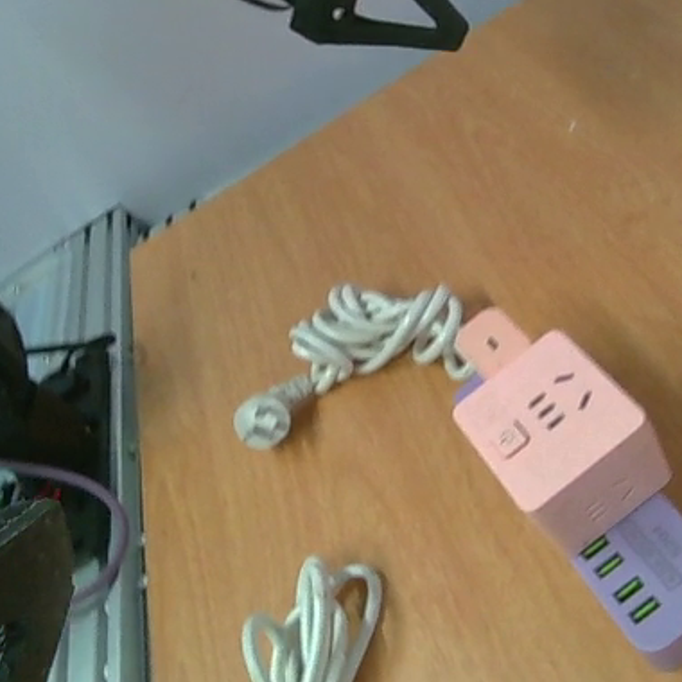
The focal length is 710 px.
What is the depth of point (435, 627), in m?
0.339
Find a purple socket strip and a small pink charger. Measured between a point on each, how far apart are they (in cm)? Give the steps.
Purple socket strip: pixel (652, 568), depth ≈ 28.3 cm
Small pink charger: pixel (560, 433), depth ≈ 27.2 cm
Difference across the image ≈ 7.0 cm
Depth difference = 28.3 - 27.2 = 1.1 cm
Total distance = √(difference across the image² + depth difference²) = √(7.0² + 1.1²) = 7.1 cm
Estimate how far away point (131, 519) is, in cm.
47.8
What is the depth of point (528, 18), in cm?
63.4
